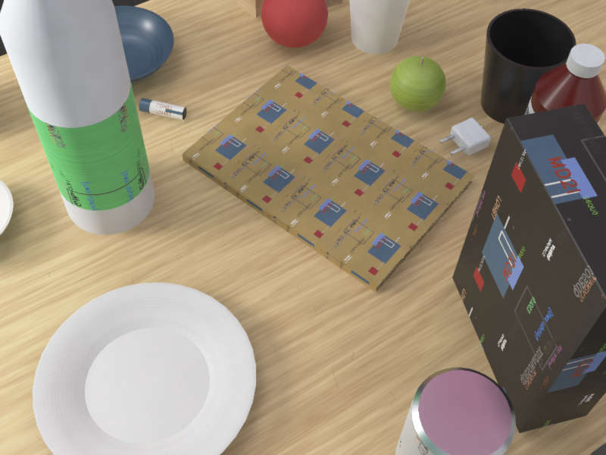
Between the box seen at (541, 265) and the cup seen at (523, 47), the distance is fifteen inches.
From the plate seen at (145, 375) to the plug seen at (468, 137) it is sixteen inches.
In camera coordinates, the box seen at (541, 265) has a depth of twenty-two inches.
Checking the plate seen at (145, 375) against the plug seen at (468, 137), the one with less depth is the plate.
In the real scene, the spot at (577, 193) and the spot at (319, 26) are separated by eighteen inches, point to point.
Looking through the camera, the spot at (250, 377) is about twenty-seven inches away.
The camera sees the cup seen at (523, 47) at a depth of thirty-four inches.
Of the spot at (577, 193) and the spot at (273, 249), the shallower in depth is the spot at (577, 193).
